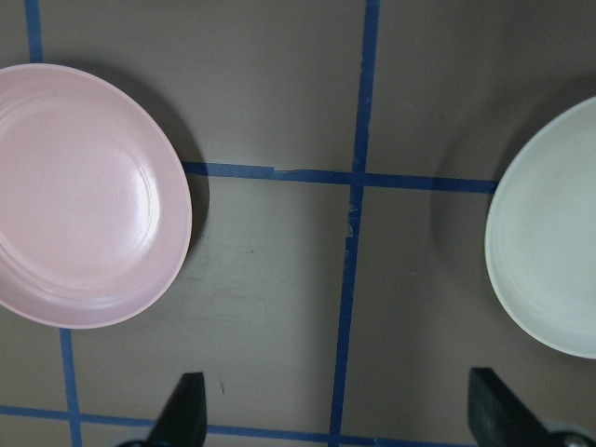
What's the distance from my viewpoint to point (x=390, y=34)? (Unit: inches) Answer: 12.5 in.
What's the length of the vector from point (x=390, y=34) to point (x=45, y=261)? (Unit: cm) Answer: 34.5 cm.
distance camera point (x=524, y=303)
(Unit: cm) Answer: 37.0 cm.
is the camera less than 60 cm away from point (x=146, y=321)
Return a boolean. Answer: True
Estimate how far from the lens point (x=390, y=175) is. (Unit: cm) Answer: 35.0 cm.
